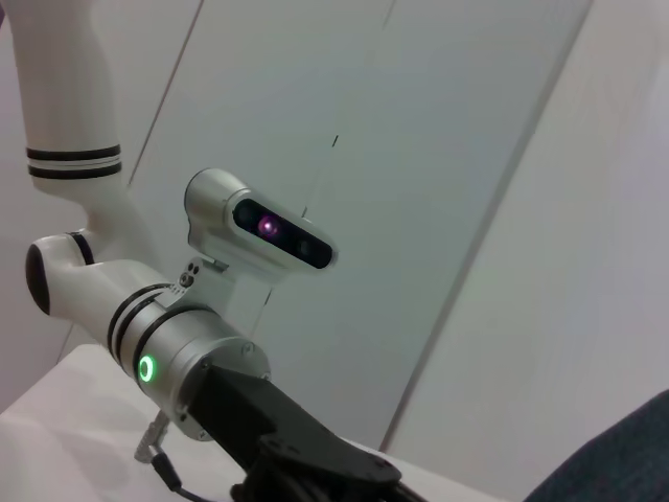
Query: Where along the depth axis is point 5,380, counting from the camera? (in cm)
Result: Approximately 128.2 centimetres
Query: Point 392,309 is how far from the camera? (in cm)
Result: Approximately 124.6 centimetres
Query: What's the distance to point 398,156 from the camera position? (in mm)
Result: Approximately 1238 millimetres
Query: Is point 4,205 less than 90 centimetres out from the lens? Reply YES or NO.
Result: NO
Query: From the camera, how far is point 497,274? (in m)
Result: Approximately 1.098 metres
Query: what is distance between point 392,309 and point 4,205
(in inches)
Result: Approximately 31.3 inches
